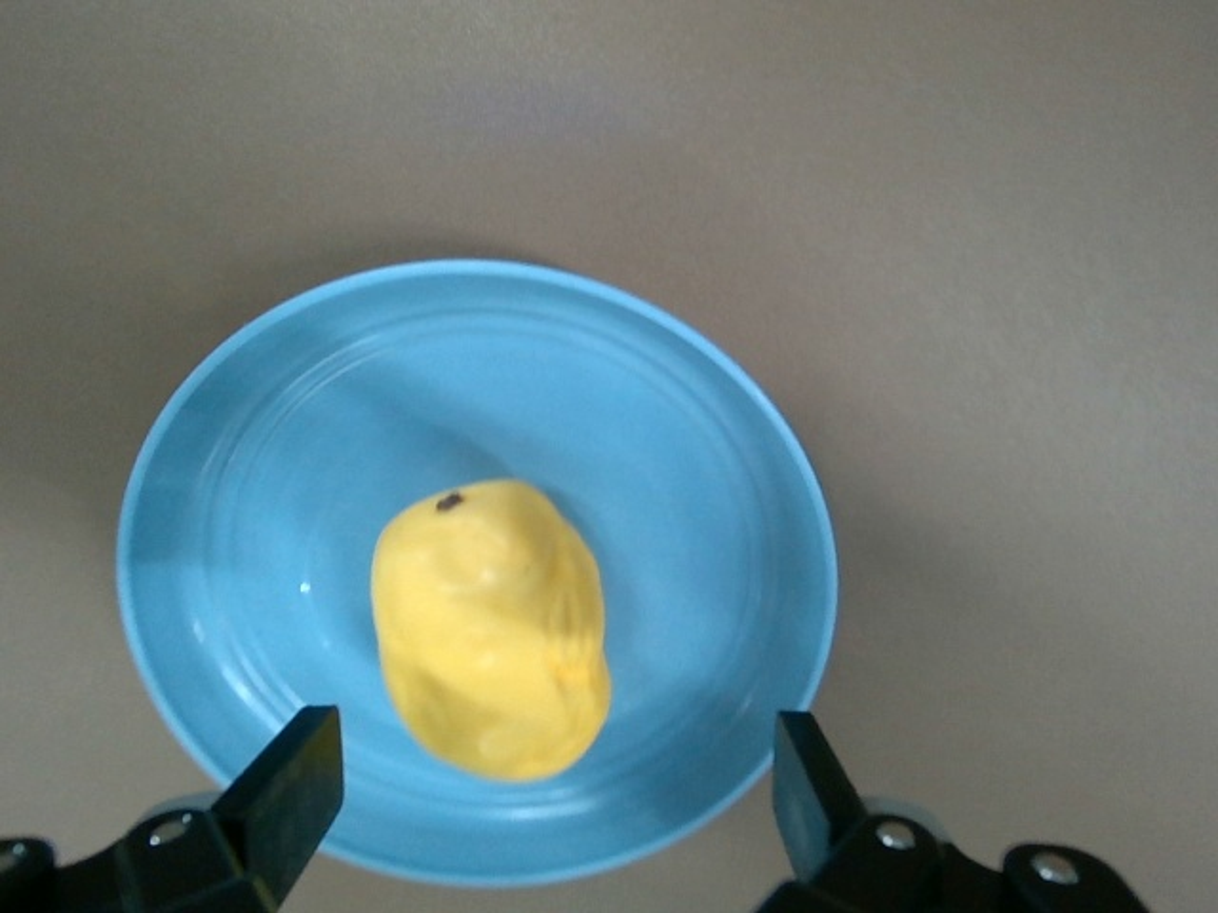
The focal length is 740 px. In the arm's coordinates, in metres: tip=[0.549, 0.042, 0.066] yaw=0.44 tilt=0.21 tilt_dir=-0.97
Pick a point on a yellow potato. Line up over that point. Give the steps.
Yellow potato: at (488, 607)
Where the gripper would land: (566, 676)
Offset right in the picture: about -0.018 m
Offset up in the picture: about 0.021 m
Picture right, in the arm's axes = (cos(yaw), sin(yaw)) = (cos(0.44), sin(0.44)) = (0.905, 0.426)
Picture up, in the arm's axes = (-sin(yaw), cos(yaw)) = (-0.426, 0.905)
Move = offset right * picture right + offset up * picture up = -0.018 * (0.905, 0.426) + 0.021 * (-0.426, 0.905) = (-0.025, 0.011) m
Target = tip + move = (0.549, 0.042) + (-0.025, 0.011) = (0.524, 0.053) m
Length of the move = sqrt((-0.025)^2 + 0.011^2) = 0.027 m
Already lined up (within 0.02 m)? 0.027 >= 0.02, so no
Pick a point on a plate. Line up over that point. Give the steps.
Plate: at (394, 385)
Where the gripper would land: (566, 676)
Offset right in the picture: about -0.046 m
Offset up in the picture: about 0.065 m
Picture right, in the arm's axes = (cos(yaw), sin(yaw)) = (cos(0.44), sin(0.44)) = (0.905, 0.426)
Picture up, in the arm's axes = (-sin(yaw), cos(yaw)) = (-0.426, 0.905)
Move = offset right * picture right + offset up * picture up = -0.046 * (0.905, 0.426) + 0.065 * (-0.426, 0.905) = (-0.069, 0.039) m
Target = tip + move = (0.549, 0.042) + (-0.069, 0.039) = (0.480, 0.081) m
Length of the move = sqrt((-0.069)^2 + 0.039^2) = 0.079 m
Already lined up (within 0.02 m)? 0.079 >= 0.02, so no
